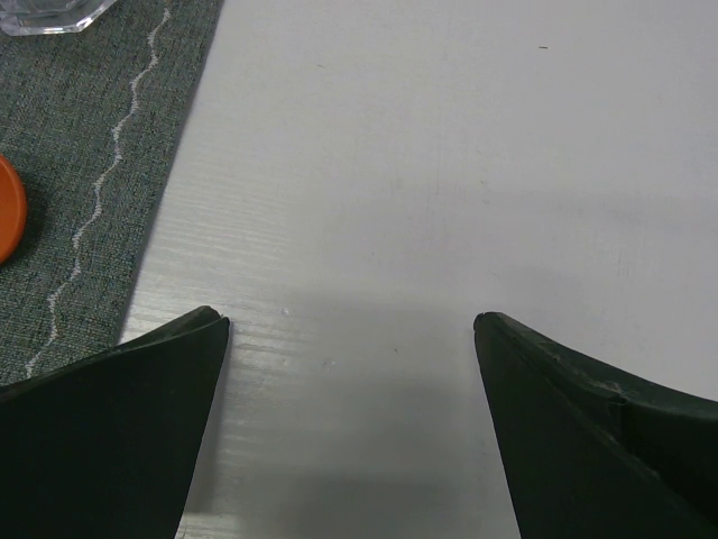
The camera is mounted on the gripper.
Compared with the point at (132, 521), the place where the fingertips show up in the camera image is higher.
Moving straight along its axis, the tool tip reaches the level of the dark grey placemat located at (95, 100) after 0.08 metres.
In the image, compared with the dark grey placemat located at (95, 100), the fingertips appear lower.
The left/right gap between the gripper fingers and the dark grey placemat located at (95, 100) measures 0.10 metres left.
